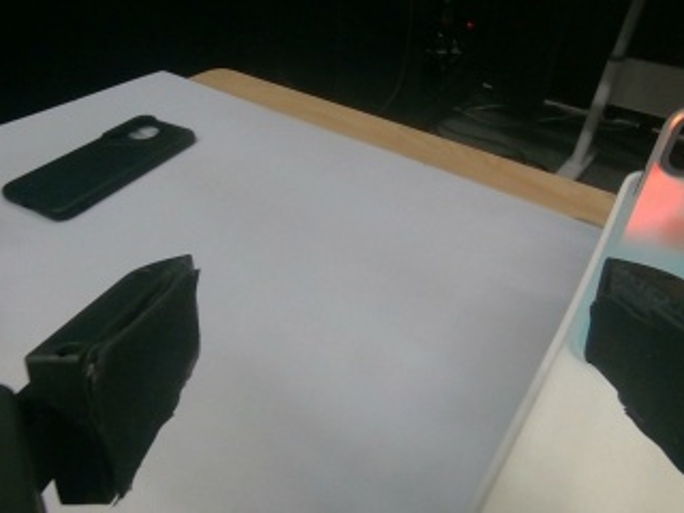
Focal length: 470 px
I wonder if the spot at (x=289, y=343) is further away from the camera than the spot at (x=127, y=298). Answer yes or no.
Yes
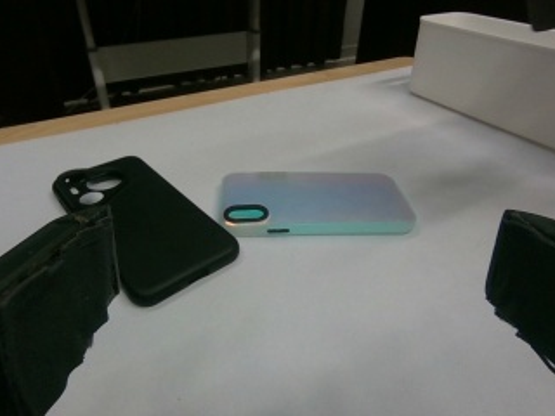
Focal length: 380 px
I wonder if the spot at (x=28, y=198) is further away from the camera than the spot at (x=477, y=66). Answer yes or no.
No
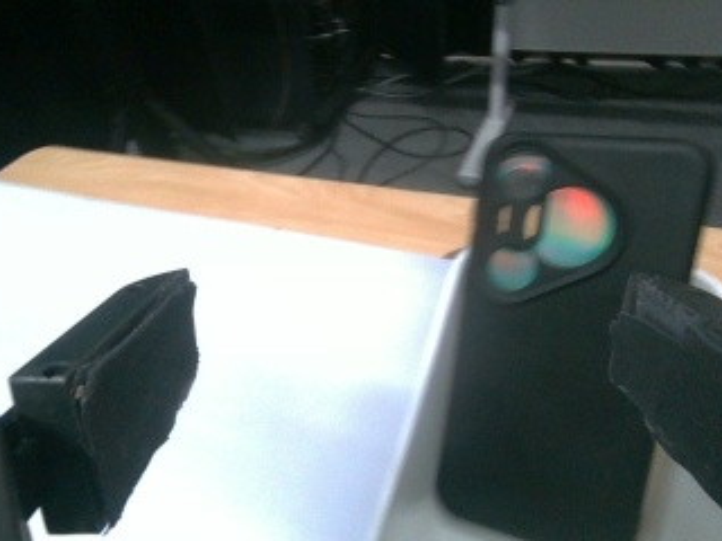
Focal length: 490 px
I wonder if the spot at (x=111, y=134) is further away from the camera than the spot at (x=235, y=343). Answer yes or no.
Yes
